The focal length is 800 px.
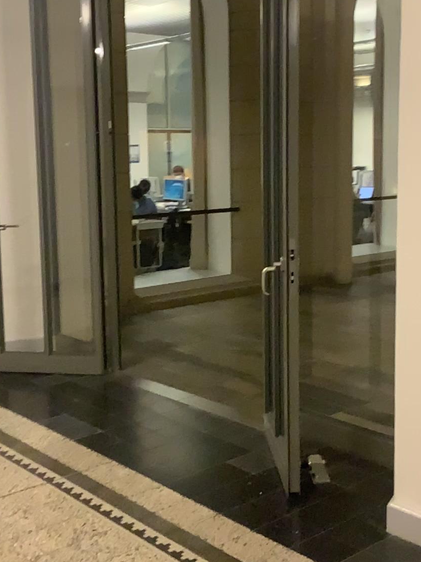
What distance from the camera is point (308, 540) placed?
321cm

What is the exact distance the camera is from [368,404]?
4435 mm

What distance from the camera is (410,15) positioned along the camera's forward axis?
2997 millimetres

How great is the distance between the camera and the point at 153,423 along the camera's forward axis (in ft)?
15.1

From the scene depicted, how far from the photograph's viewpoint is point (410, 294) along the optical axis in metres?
3.16

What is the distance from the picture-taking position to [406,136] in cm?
308

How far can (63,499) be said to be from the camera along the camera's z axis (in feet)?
11.9

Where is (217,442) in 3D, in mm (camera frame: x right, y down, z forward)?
(38, 846, 4274)

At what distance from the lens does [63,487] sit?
12.3ft

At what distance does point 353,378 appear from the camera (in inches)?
188
